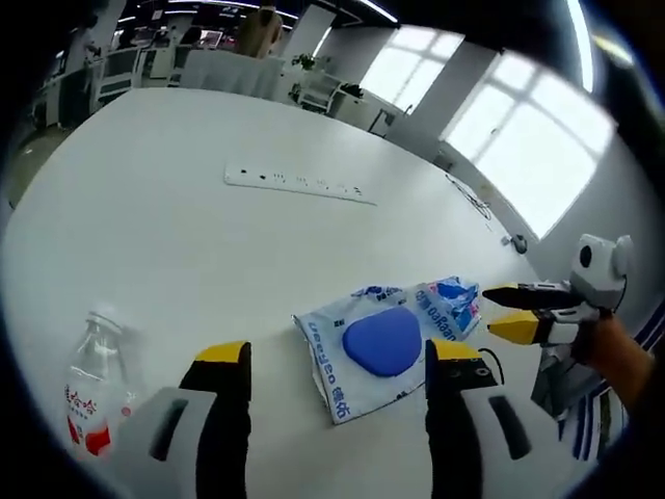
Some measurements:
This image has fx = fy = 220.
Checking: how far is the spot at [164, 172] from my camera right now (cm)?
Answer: 23.0
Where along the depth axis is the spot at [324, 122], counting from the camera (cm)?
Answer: 74.3
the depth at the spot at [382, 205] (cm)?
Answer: 45.7
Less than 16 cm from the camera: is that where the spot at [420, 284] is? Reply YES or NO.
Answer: NO
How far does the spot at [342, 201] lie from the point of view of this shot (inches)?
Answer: 15.3
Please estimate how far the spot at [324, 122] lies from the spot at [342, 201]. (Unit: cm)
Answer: 53.7
